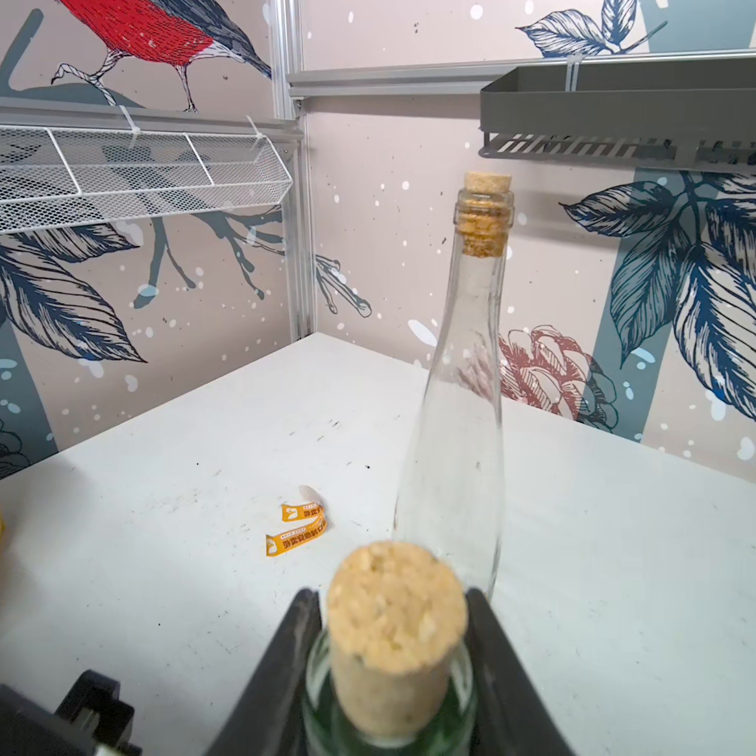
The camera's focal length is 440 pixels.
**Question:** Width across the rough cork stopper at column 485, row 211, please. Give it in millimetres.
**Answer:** 26 millimetres

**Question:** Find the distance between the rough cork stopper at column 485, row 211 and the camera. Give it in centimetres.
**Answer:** 20.6 centimetres

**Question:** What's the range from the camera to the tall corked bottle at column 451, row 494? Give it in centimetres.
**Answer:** 25.4 centimetres

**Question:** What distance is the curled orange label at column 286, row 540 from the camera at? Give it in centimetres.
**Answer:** 43.3 centimetres

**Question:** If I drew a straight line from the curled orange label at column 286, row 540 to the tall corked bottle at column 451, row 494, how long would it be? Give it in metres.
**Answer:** 0.245 metres

